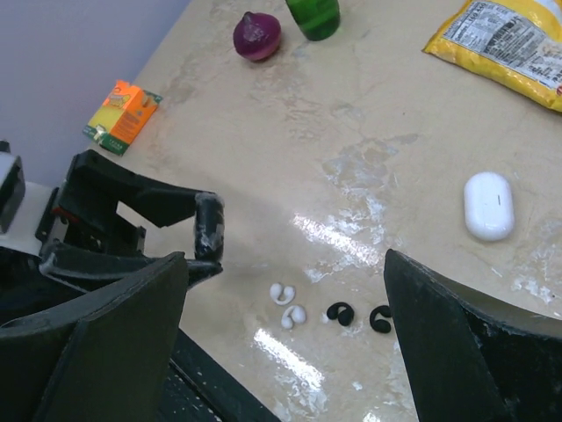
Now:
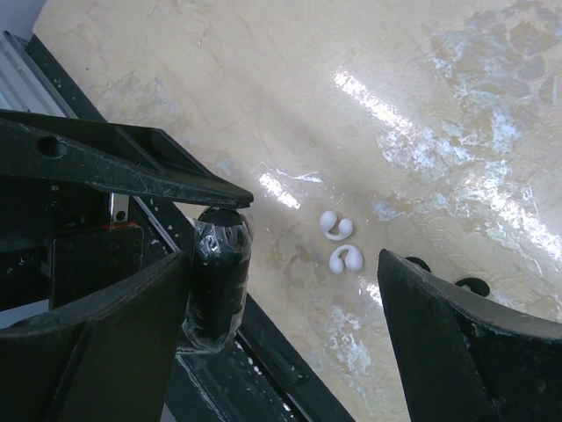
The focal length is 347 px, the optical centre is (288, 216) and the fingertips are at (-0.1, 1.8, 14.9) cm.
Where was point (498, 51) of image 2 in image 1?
[360, 165]
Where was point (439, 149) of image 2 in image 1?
[340, 227]
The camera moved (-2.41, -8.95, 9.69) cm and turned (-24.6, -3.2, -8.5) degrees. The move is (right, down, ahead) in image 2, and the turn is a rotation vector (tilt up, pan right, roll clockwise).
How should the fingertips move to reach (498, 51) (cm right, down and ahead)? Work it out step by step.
In image 1: (360, 165)
Lens distortion: small
With the camera's turn undone = (360, 165) rotated by (24.6, 3.2, 8.5) degrees = (416, 6)
Parallax in x = 416 − 498 = -82 px
Pixels from centre = 416 − 288 = 128 px
Depth = (focal length × move right − pixels from centre × move ahead) ÷ parallax = (347 × (-2.41) − 128 × 9.69) ÷ (-82) = (-836.27 − 1240.32) ÷ (-82) = -2076.59 ÷ (-82) = 25.3 cm
Right of the camera ≈ 15.6 cm
Down from the camera ≈ -12.3 cm
Offset = (right, down, depth) − fingertips = (15.6, -12.3, 25.3) − (-0.1, 1.8, 14.9) = (15.7, -14.1, 10.4) cm
Is that point where the fingertips would close? no
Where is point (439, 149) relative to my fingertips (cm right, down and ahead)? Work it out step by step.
In image 1: (340, 227)
Lens distortion: small
With the camera's turn undone = (340, 227) rotated by (24.6, 3.2, 8.5) degrees = (375, 80)
Parallax in y = 80 − 149 = -69 px
Pixels from centre = 80 − 216 = -136 px
Depth = (focal length × move down − pixels from centre × move ahead) ÷ parallax = (347 × (-8.95) − (-136) × 9.69) ÷ (-69) = (-3105.65 − (-1317.84)) ÷ (-69) = -1787.81 ÷ (-69) = 25.9 cm
Right of the camera = (x − centre x) × depth ÷ focal length = (439 − 288) × 25.9 ÷ 347 = 11.3 cm
Down from the camera = (y − centre y) × depth ÷ focal length = (149 − 216) × 25.9 ÷ 347 = -5.0 cm
Offset = (right, down, depth) − fingertips = (11.3, -5.0, 25.9) − (-0.1, 1.8, 14.9) = (11.4, -6.8, 11.0) cm
Is that point where the fingertips would close? no
